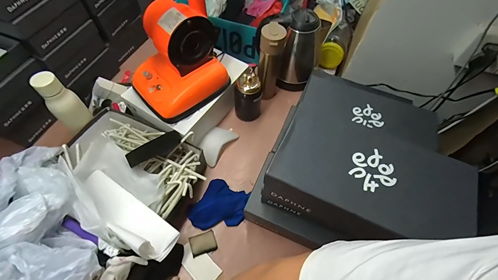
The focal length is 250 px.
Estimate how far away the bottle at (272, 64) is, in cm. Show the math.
Opposite edges: (275, 21), (263, 100)
Physical size ≈ 23.3 cm
Size in the image = sqrt((275 - 263)^2 + (100 - 21)^2) = 80 px
Depth = focal length * physical size / size in the image = 250 * 23.3 / 80 = 72.8 cm
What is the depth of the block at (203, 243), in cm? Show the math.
Opposite edges: (190, 247), (215, 239)
Physical size ≈ 6.4 cm
Size in the image = sqrt((215 - 190)^2 + (247 - 239)^2) = 26 px
Depth = focal length * physical size / size in the image = 250 * 6.4 / 26 = 61.5 cm
